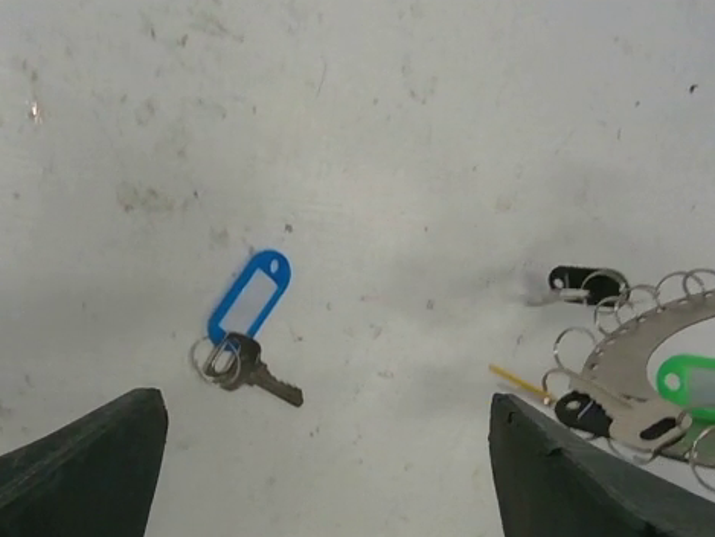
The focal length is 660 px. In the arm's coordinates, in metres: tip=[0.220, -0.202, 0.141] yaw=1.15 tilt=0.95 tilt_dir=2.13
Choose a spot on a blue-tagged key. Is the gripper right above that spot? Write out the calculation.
Blue-tagged key: pixel (230, 359)
Spot straight below the gripper: (124, 330)
Offset right in the image ≈ 0.045 m
Offset up in the image ≈ -0.016 m
Image right, in the arm's axes = (cos(yaw), sin(yaw)) = (cos(1.15), sin(1.15)) = (0.408, 0.913)
Image up, in the arm's axes = (-sin(yaw), cos(yaw)) = (-0.913, 0.408)
Move = offset right · image right + offset up · image up = 0.045 · (0.408, 0.913) + (-0.016) · (-0.913, 0.408) = (0.033, 0.035) m
Goal = tip + move = (0.220, -0.202) + (0.033, 0.035) = (0.253, -0.167) m
Length of the move = √(0.033² + 0.035²) = 0.048 m
Lined up (within 0.02 m)? 0.048 ≥ 0.02, so no
